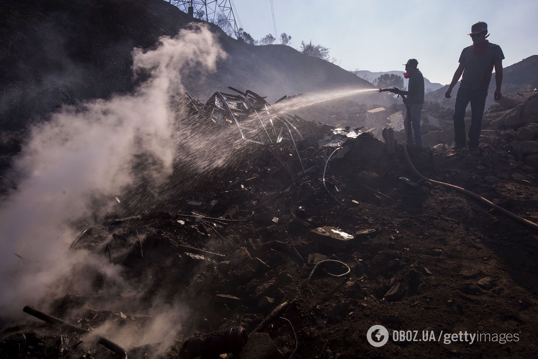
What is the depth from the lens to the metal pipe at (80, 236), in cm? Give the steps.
Edge pixels: (89, 227), (69, 249)
Actual size across the view: about 38.8 cm
Size in the image = sqrt((89 - 69)^2 + (249 - 227)^2) = 30 px
Focal length: about 230 px
Depth = focal length * actual size / size in the image = 230 * 38.8 / 30 = 297.5 cm
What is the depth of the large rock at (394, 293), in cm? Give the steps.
Edge pixels: (386, 301), (403, 286)
Actual size across the view: about 23.7 cm
Size in the image = sqrt((403 - 386)^2 + (301 - 286)^2) = 23 px
Depth = focal length * actual size / size in the image = 230 * 23.7 / 23 = 237.0 cm
